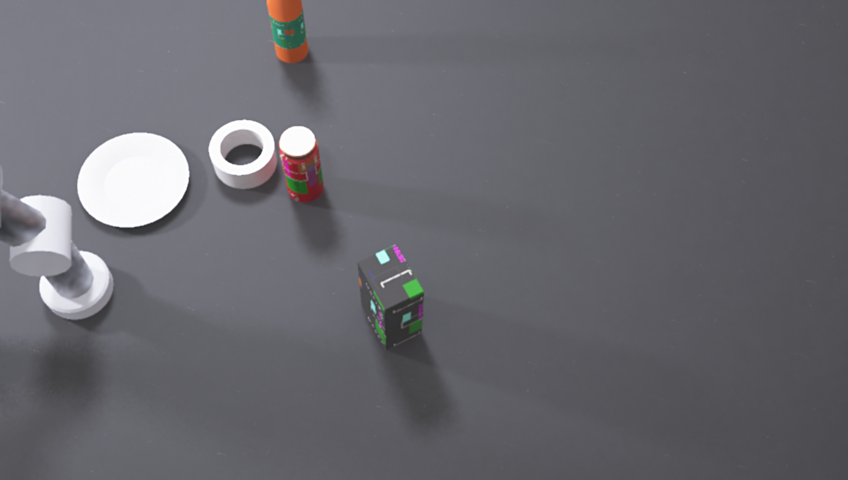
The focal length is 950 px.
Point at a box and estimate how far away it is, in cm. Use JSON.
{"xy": [391, 296], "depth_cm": 136.7}
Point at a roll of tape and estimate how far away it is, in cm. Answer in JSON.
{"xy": [240, 137], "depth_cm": 165.4}
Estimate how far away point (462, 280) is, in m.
1.560
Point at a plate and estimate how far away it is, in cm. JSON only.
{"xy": [133, 179], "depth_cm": 163.1}
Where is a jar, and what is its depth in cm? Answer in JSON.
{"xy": [301, 164], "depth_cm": 150.7}
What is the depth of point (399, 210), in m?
1.618
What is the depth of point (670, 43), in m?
1.798
